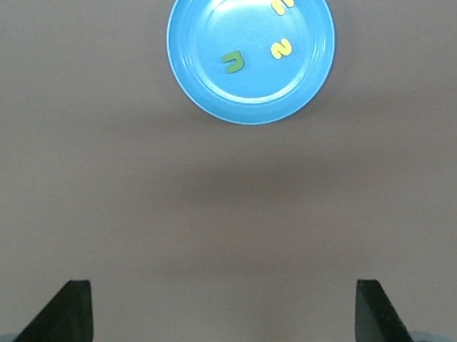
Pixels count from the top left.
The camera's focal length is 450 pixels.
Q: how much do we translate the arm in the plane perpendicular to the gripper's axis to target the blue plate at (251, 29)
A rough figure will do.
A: right: 0.01 m, up: 0.14 m
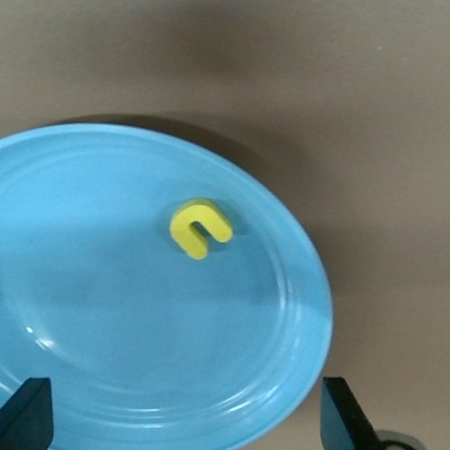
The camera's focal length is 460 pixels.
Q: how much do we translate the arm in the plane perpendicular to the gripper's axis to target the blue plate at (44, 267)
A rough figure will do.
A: left: 0.07 m, up: 0.03 m
